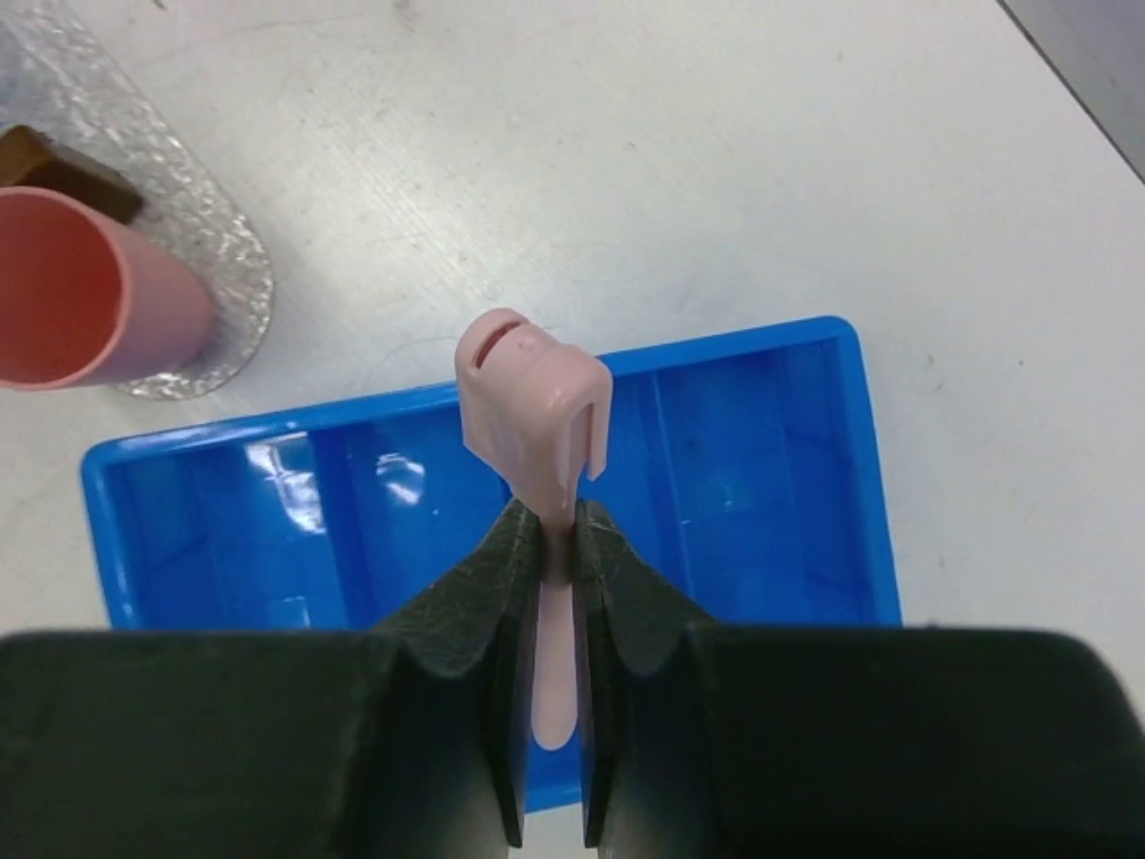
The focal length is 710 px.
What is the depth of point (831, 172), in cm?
40.1
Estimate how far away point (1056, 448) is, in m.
0.42
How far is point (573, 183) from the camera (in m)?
0.39
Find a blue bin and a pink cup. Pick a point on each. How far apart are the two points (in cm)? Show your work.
Blue bin: at (312, 518), depth: about 38.5 cm
Pink cup: at (101, 308), depth: about 35.8 cm
Difference across the image: about 14.9 cm
Depth difference = 38.5 - 35.8 = 2.7 cm
Distance = sqrt(difference across the image^2 + depth difference^2) = sqrt(14.9^2 + 2.7^2) = 15.1 cm
